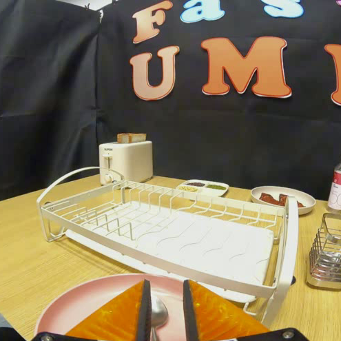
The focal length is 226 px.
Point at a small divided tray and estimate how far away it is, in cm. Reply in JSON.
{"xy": [202, 187], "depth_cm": 70.8}
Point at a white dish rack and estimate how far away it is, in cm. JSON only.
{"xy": [291, 244], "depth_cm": 17.5}
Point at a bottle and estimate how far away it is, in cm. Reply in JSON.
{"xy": [340, 183], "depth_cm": 47.0}
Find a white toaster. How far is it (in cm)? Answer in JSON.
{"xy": [126, 160], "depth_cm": 68.4}
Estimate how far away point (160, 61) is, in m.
0.889
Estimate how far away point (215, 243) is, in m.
0.371
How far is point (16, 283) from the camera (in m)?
0.246
